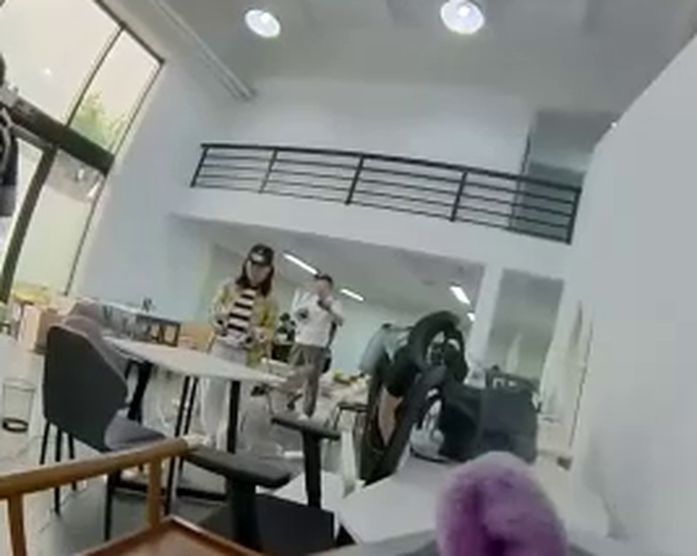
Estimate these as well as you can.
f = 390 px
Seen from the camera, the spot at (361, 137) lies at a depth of 5.37 m.
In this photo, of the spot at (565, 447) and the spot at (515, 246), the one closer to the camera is the spot at (565, 447).
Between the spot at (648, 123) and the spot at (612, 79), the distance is 4.12 m.
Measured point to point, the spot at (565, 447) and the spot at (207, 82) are 6.70 m apart.
